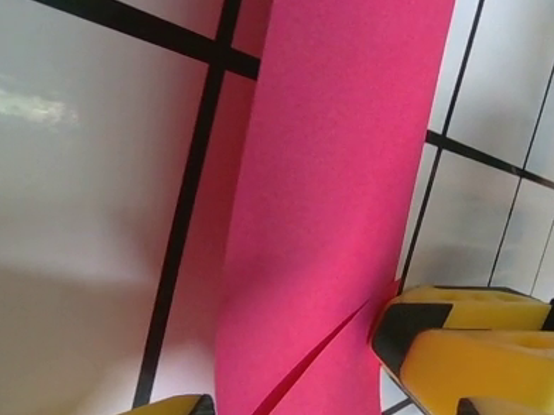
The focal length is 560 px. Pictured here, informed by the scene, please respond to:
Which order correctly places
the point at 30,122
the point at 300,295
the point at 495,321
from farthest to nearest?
the point at 495,321 → the point at 300,295 → the point at 30,122

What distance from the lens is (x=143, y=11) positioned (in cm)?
8.4

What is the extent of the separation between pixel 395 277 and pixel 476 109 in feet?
0.228

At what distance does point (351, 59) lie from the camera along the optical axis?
113 millimetres

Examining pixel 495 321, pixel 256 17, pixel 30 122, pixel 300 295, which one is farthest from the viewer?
pixel 495 321

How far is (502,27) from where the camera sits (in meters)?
0.187

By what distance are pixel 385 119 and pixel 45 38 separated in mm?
75

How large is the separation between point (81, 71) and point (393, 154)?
0.078 m

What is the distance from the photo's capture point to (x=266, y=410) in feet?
0.415

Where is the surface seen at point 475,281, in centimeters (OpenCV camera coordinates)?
(8.9, 3.3, 24.2)

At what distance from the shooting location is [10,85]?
7.3cm

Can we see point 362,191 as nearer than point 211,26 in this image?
No

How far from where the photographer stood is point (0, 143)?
7.4cm

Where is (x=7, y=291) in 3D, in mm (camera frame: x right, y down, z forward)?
(-37, 12, 80)

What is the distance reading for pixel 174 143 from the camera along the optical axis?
95mm

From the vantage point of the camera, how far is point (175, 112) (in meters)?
0.093

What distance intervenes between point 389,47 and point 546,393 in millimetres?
86

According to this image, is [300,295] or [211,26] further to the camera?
[300,295]

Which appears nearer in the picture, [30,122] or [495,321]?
[30,122]

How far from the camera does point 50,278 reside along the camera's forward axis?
0.084 metres

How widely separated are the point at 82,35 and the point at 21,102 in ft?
0.040

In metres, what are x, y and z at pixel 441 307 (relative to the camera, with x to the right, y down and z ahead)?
(0.049, 0.030, 0.162)
